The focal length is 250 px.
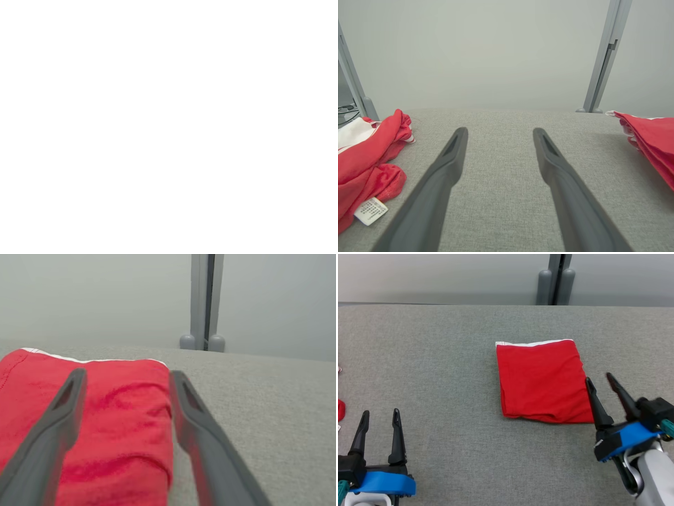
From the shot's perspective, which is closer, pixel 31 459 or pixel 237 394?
pixel 31 459

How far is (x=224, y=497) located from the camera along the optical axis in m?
0.065

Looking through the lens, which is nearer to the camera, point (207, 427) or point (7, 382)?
point (207, 427)

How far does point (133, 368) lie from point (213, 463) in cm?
15.8

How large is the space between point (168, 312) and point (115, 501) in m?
0.536

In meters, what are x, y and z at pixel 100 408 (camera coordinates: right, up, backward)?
(-0.052, -0.022, -0.186)

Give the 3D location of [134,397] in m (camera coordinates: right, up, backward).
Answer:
(-0.027, -0.014, -0.192)

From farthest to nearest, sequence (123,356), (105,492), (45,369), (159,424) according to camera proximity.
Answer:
(123,356)
(45,369)
(159,424)
(105,492)

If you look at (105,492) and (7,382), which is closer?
(105,492)

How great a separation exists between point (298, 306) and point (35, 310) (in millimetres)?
706

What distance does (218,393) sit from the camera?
0.266 m

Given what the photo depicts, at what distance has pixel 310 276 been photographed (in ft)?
1.671

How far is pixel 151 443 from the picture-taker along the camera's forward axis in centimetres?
16.4

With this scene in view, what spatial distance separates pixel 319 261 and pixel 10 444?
58.1 cm

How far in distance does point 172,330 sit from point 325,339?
33.8 centimetres

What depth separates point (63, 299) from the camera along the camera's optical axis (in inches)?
26.09

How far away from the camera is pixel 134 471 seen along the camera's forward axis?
0.147 metres

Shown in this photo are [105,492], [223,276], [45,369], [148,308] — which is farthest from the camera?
[148,308]

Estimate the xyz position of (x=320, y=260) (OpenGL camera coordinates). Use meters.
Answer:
(0.287, 0.227, -0.489)

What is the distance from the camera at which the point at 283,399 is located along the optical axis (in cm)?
26.0

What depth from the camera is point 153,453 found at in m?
0.157

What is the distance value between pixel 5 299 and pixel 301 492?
2.866 ft

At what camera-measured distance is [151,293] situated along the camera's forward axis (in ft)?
1.955
